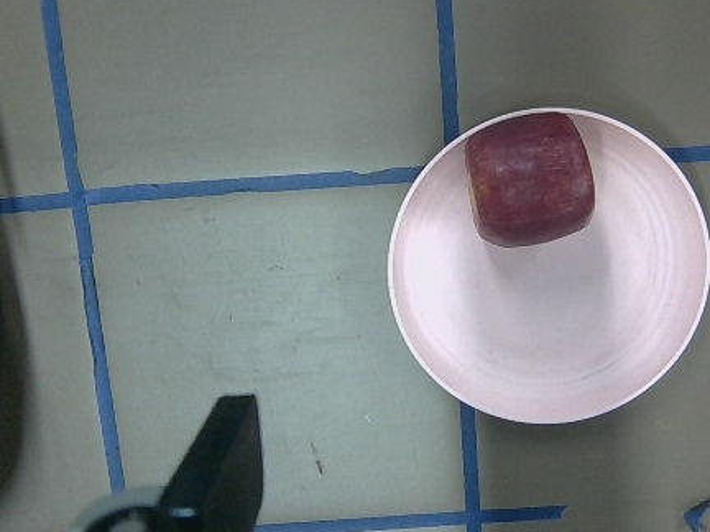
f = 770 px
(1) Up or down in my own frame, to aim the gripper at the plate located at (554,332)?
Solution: Down.
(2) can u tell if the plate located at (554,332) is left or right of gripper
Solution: Right.
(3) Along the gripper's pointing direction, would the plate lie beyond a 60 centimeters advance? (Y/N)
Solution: N.
